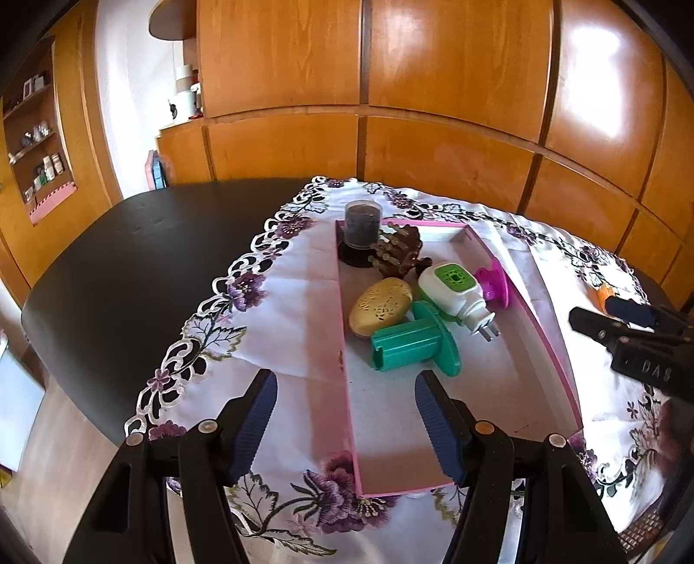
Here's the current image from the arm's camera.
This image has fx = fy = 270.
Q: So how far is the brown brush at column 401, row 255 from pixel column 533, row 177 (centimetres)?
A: 46.4 cm
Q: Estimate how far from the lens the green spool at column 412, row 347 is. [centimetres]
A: 19.5 cm
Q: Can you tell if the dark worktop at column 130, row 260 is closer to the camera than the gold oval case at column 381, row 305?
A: no
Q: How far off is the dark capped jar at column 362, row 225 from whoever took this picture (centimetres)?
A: 28.0 cm
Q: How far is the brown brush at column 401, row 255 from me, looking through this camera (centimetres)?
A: 25.6 cm
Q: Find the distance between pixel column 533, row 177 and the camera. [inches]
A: 17.0 in
